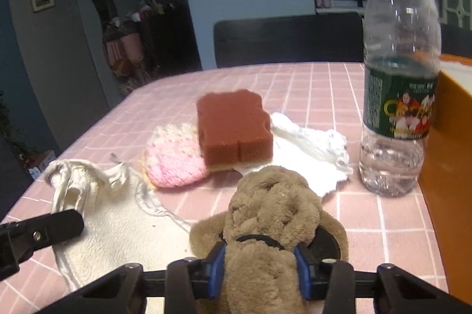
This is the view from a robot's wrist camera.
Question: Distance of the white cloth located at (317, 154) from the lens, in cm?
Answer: 25.8

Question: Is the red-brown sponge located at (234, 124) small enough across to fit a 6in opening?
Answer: Yep.

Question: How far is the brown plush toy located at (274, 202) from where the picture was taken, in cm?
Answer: 14.8

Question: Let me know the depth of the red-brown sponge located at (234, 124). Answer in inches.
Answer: 10.0

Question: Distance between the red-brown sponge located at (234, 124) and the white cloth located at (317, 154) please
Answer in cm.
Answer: 8.6

